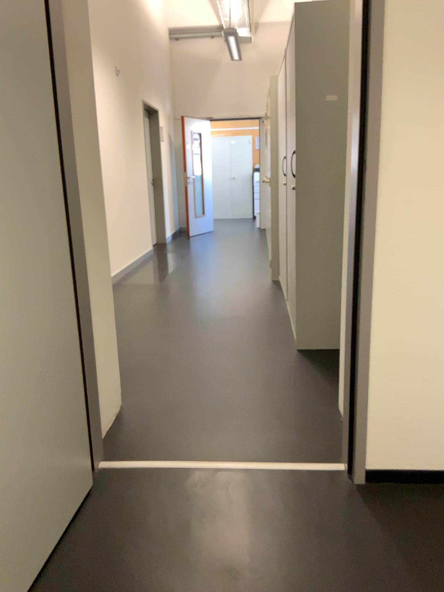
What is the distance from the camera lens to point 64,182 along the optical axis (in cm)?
159

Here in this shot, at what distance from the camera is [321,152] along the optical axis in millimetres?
2705

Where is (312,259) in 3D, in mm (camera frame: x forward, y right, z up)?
(2857, 524, 175)

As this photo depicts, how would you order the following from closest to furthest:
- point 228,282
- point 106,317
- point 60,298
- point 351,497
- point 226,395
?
1. point 60,298
2. point 351,497
3. point 106,317
4. point 226,395
5. point 228,282

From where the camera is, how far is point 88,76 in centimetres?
189

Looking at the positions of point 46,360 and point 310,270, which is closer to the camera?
point 46,360

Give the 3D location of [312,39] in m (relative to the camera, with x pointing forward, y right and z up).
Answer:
(2.60, 0.48, 1.31)

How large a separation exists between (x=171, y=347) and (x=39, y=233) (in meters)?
1.87

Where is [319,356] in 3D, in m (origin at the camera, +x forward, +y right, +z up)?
(2.89, 0.57, -0.39)

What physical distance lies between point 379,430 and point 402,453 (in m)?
0.12

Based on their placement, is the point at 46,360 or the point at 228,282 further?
the point at 228,282

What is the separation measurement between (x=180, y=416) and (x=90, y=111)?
132 centimetres

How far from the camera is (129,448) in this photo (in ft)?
6.33

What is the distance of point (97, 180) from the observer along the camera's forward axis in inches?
78.3

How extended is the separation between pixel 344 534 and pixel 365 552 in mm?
84

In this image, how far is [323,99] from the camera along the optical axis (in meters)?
2.63

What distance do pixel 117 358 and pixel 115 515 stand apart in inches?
56.5

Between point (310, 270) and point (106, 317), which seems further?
point (310, 270)

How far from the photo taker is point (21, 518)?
1240 mm

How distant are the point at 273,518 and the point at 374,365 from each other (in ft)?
1.88

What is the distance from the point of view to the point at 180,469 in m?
1.79

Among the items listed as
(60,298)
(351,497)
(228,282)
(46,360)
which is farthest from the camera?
(228,282)

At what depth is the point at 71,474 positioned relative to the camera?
154cm
